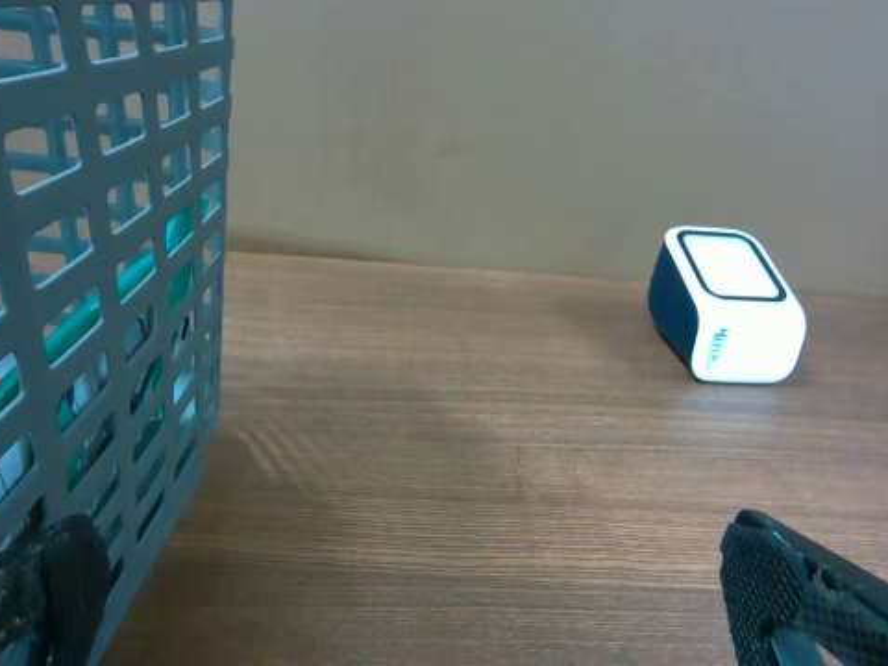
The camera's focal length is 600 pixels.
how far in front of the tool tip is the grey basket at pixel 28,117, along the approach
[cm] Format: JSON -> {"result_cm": 7.4}
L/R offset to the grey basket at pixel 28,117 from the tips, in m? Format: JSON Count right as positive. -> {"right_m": -0.089}
